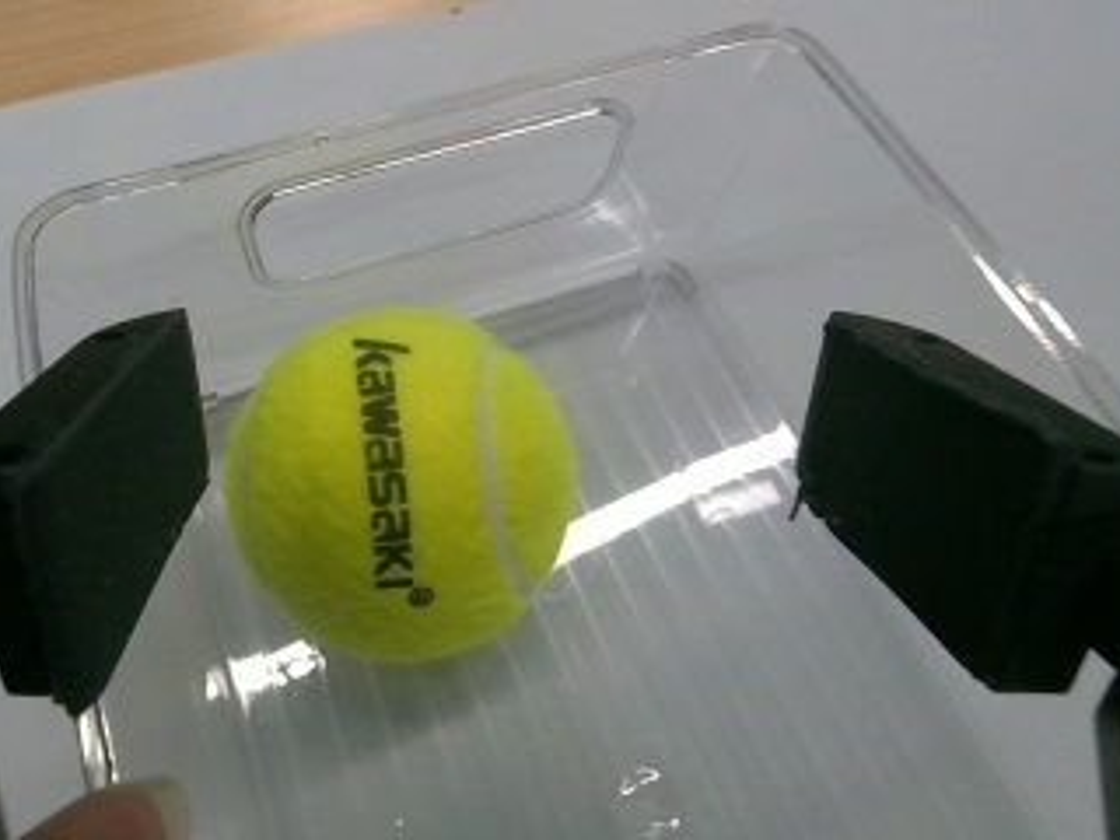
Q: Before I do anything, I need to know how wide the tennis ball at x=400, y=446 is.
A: 6.0 centimeters, roughly.
